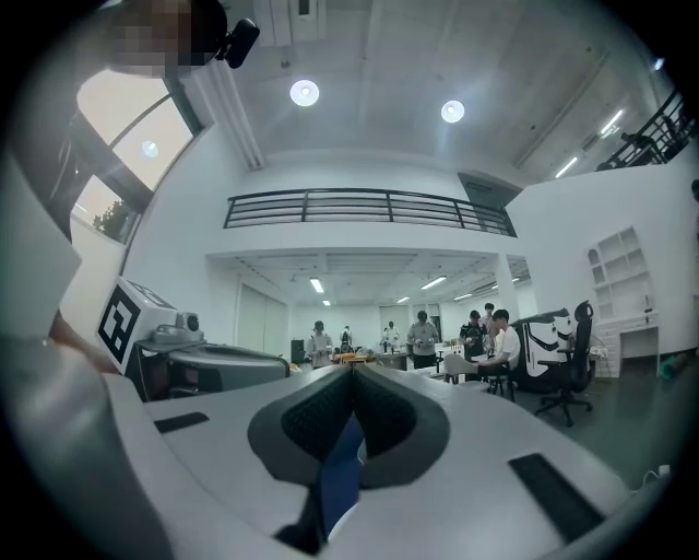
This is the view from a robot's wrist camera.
Along the optical axis, the point at column 468, row 267 is offset behind the point at column 465, row 366 by 2.59 m.
The z-distance from the camera to the point at column 397, row 150 is 3.64 m.
Comparing the point at column 274, row 317 and the point at column 256, row 282, the smaller distance from the camera belongs to the point at column 256, row 282.
Of the point at column 199, row 231 and the point at column 465, row 235, the more distant from the viewpoint is the point at column 465, row 235.
Measured in 3D, the distance from the point at column 199, row 231 to the point at column 465, row 235 is 5.09 m.
